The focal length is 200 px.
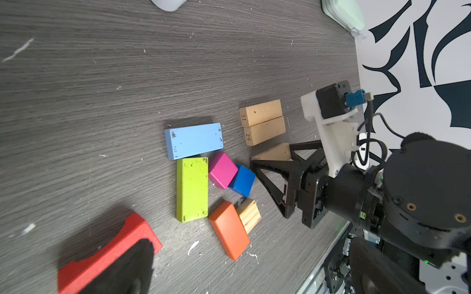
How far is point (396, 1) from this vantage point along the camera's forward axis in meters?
0.503

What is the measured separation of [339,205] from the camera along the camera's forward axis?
20.6 centimetres

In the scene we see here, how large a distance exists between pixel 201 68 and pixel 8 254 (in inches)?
8.14

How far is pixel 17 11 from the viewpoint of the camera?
0.146m

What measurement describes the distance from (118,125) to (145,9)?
10.9 centimetres

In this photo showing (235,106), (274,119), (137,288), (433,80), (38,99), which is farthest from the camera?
(433,80)

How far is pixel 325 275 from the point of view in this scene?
41.1 centimetres

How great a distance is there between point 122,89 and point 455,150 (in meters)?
0.251

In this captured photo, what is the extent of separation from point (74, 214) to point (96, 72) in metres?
0.108

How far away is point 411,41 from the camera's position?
1.653ft

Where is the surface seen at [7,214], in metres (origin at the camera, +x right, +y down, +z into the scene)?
(-0.149, 0.041, 0.146)

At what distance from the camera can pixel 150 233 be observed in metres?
0.176

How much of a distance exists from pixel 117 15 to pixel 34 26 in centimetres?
5.8

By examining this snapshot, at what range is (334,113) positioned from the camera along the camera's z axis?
19.9 centimetres

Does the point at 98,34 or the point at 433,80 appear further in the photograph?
the point at 433,80

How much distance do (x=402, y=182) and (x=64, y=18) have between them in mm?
268

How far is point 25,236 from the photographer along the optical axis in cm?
15.2

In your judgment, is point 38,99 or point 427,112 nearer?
point 38,99

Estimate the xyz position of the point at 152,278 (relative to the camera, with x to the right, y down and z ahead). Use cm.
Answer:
(-7.8, 11.6, 20.6)

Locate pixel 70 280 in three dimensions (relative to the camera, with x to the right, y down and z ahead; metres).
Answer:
(-0.108, 0.082, 0.146)

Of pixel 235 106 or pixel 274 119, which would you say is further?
pixel 274 119

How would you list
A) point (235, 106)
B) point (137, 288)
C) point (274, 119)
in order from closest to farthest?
point (137, 288) < point (235, 106) < point (274, 119)

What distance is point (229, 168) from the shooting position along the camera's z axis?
24.5 cm
